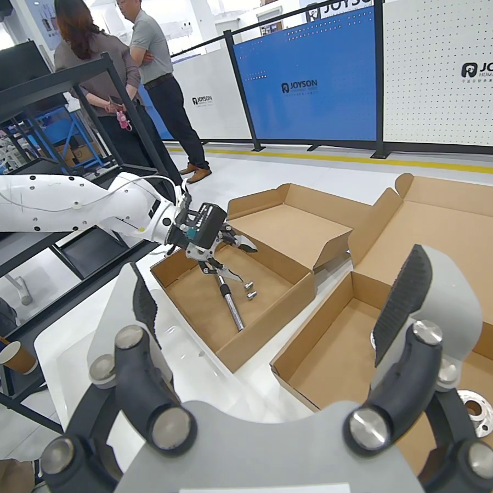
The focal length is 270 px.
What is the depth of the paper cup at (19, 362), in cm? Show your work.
Physical size ≈ 9.1 cm
Opposite edges: (4, 348), (29, 372)
Apparent size = sqrt((29 - 4)^2 + (372 - 348)^2) = 35 px
Depth = focal length * physical size / apparent size = 270 * 9.1 / 35 = 70.2 cm
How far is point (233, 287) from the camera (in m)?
0.56
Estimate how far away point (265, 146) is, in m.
2.90
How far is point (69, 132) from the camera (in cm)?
217.8
